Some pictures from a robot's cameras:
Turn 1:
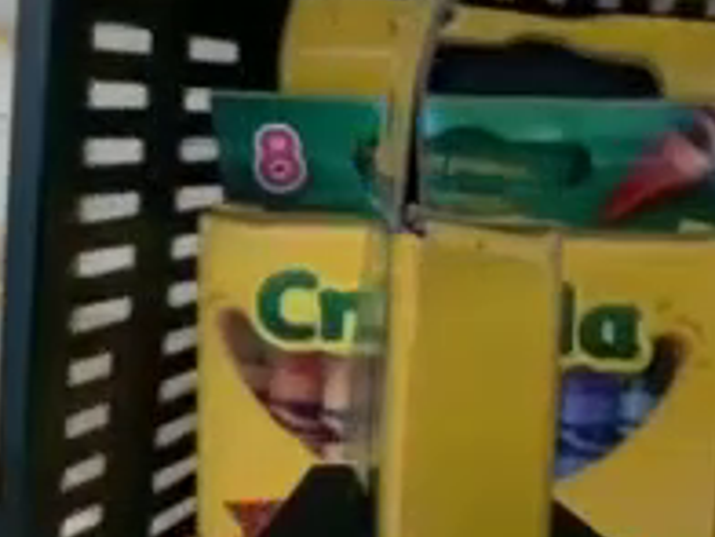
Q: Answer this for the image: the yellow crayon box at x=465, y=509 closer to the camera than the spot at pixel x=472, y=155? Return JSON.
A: {"estimate": true}
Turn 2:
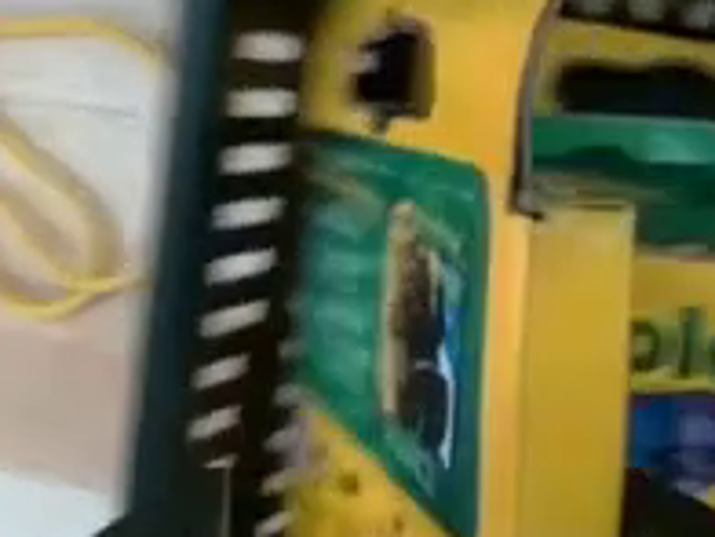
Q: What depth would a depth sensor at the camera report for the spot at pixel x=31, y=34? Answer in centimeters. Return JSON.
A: {"estimate_cm": 19.9}
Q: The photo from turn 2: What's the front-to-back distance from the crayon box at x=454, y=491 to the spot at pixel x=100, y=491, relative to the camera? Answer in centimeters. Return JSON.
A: {"estimate_cm": 9.8}
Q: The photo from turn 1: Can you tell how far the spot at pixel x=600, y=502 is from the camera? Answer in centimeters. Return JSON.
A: {"estimate_cm": 15.4}
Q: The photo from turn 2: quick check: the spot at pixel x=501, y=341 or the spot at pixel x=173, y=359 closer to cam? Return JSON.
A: {"estimate": "spot at pixel x=501, y=341"}
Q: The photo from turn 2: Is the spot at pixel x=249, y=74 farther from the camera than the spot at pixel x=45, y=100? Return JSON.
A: {"estimate": false}
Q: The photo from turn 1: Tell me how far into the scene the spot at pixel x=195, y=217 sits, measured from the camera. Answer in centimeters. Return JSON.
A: {"estimate_cm": 16.3}
